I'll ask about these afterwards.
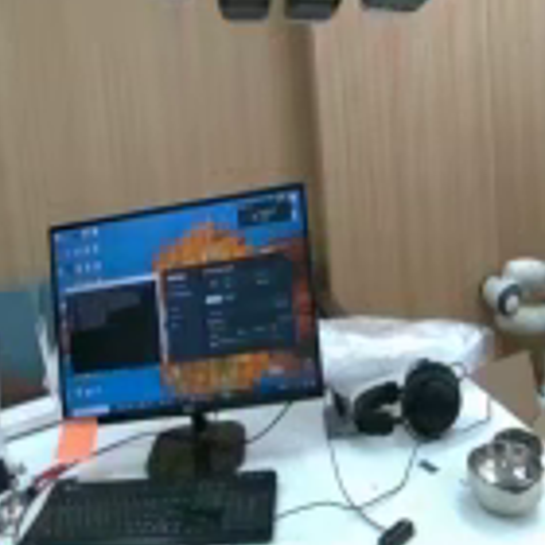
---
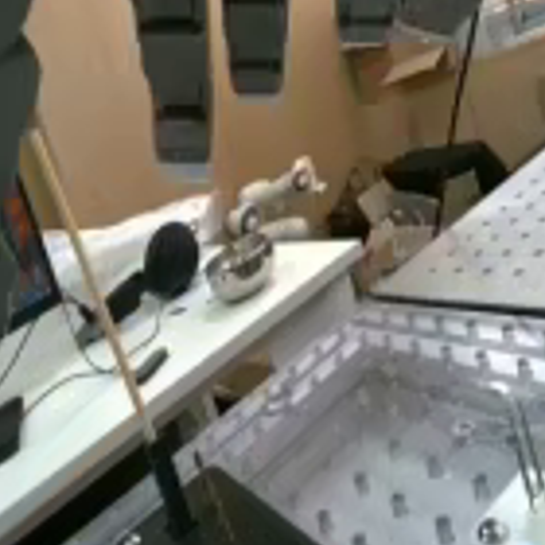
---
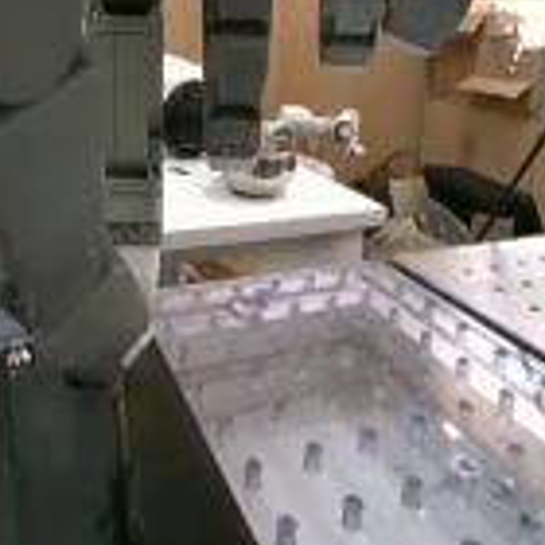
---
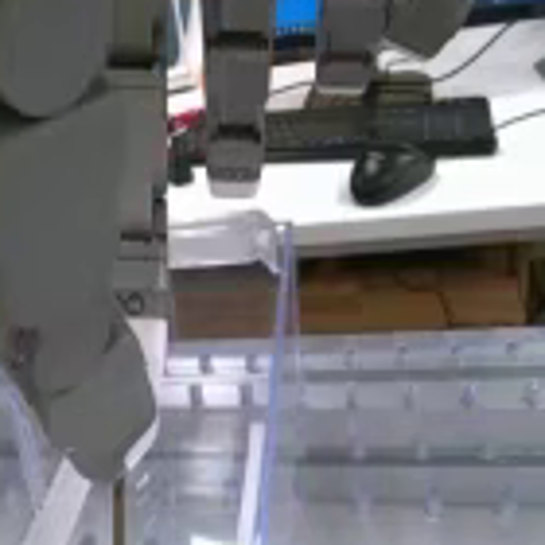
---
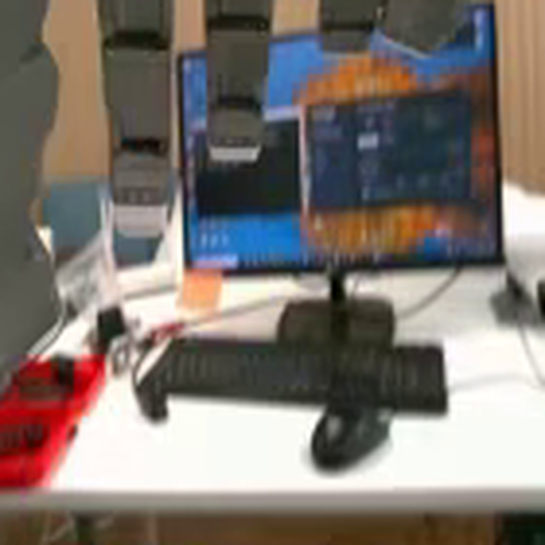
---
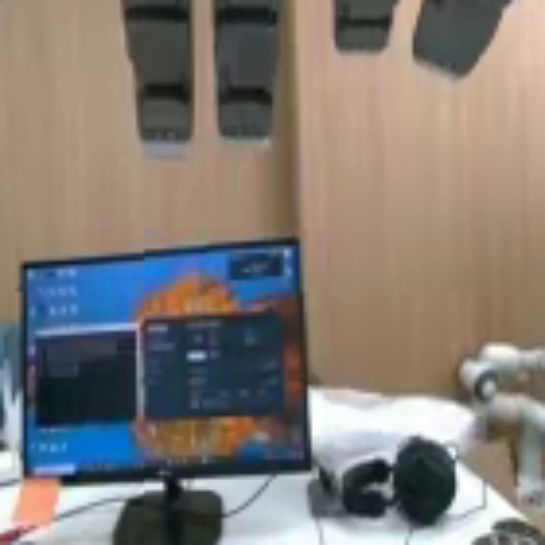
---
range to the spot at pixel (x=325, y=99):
8 feet
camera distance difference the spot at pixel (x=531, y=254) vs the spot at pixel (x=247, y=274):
6 feet
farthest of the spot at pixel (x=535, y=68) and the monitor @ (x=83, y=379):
the spot at pixel (x=535, y=68)
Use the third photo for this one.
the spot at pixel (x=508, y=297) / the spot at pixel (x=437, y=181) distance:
8 feet
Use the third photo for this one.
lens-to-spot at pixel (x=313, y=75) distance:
10 feet
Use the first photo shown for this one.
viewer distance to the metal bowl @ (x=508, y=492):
3 feet
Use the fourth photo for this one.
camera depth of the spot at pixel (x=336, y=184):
2 feet
